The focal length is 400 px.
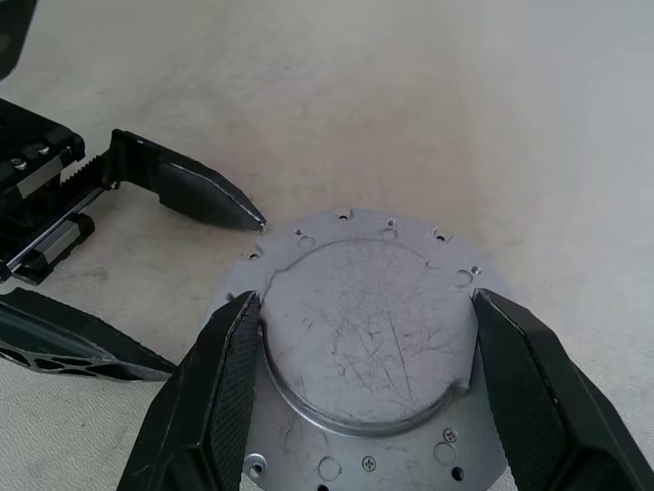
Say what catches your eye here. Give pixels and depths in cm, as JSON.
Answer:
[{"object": "lid", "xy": [368, 339], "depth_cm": 9.9}]

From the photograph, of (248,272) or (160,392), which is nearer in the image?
(160,392)

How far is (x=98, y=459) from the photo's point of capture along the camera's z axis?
13.9cm

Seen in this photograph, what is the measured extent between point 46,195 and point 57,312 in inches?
2.79

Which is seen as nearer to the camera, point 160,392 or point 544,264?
point 160,392

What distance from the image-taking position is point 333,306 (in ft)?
0.35

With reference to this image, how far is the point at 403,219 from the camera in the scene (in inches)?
4.90

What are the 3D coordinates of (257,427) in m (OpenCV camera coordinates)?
(-0.015, 0.042, 0.093)

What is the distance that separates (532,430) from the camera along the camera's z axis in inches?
2.80

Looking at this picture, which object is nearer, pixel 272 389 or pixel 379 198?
pixel 272 389

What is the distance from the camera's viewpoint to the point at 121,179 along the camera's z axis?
18.4 cm

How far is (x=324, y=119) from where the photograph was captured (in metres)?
0.24

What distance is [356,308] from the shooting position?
10.5cm

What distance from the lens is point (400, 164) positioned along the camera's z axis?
21.6cm

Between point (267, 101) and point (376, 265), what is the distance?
0.17 m

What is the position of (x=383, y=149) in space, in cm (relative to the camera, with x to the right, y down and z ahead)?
(3.4, -5.3, 22.3)

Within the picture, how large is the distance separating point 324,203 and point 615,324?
132mm

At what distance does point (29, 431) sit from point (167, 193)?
0.10m
